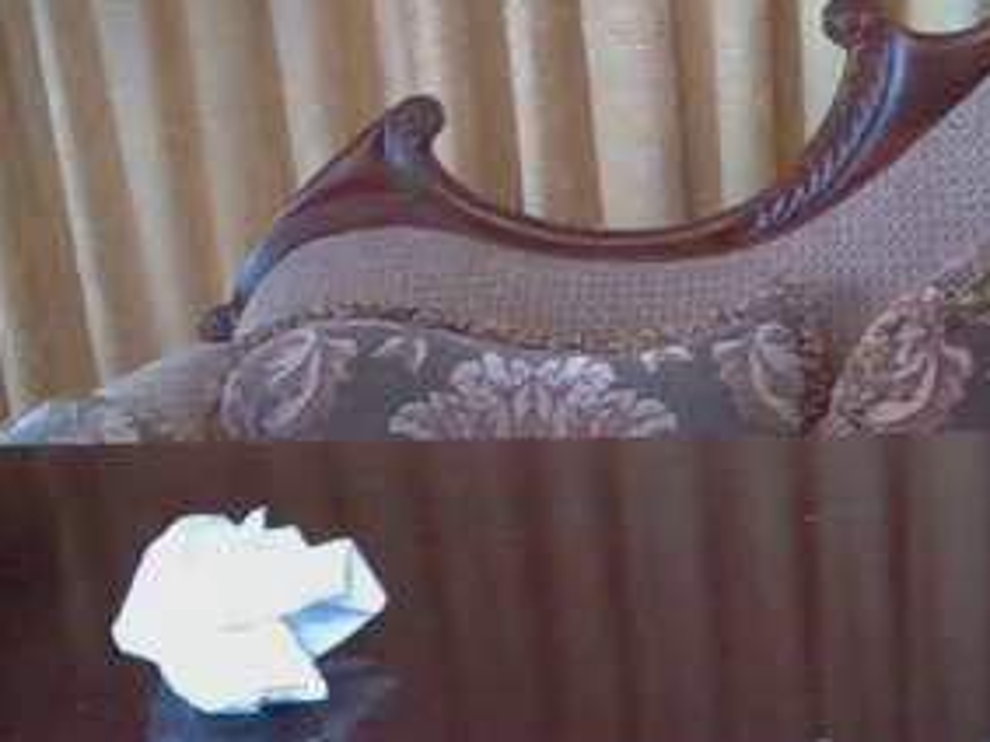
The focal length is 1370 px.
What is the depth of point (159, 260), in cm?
245.9
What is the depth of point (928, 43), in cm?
158.3
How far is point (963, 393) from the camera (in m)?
1.351
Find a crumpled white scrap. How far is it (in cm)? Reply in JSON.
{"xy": [246, 610], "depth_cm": 36.0}
